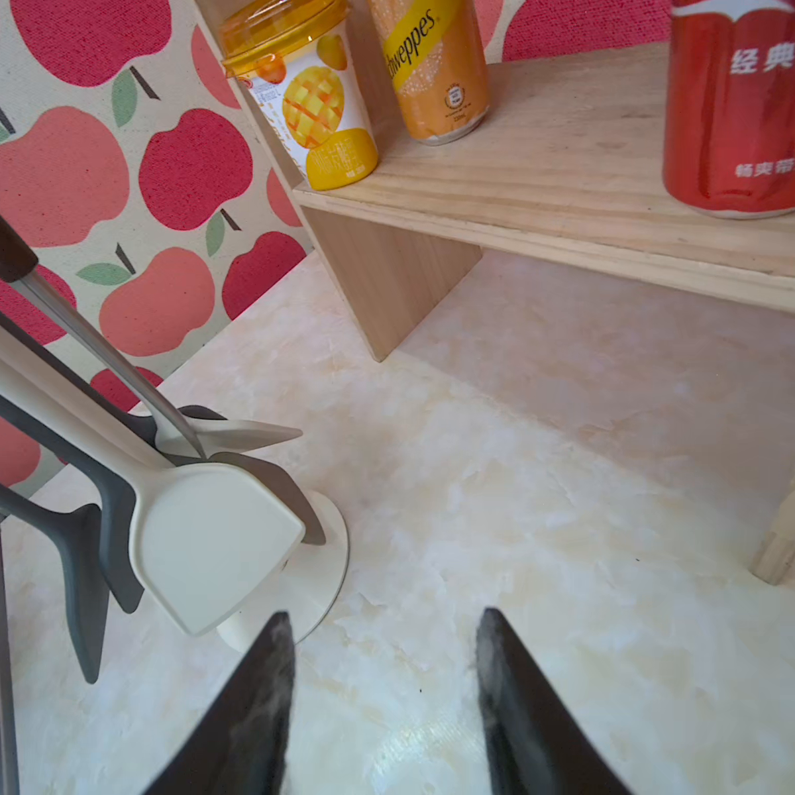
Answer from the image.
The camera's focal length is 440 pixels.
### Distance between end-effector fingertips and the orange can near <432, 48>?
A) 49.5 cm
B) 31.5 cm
B)

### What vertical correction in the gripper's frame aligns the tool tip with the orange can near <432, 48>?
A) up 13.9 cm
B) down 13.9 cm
A)

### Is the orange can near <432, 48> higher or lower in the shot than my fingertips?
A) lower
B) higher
B)

